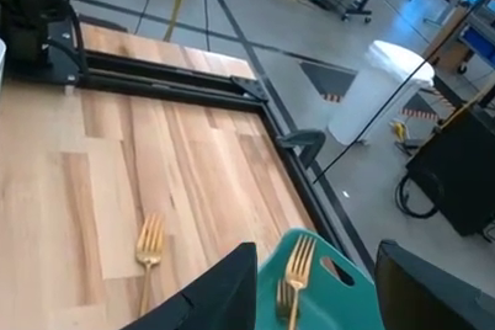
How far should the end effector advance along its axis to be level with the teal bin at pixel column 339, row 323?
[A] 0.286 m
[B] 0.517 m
[A]

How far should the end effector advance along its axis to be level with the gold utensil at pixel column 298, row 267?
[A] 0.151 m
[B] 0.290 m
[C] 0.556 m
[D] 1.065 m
[B]

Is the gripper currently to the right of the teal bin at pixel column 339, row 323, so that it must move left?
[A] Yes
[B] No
[B]

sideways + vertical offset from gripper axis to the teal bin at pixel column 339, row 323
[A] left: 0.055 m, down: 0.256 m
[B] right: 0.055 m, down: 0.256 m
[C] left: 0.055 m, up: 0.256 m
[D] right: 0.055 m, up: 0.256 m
[B]

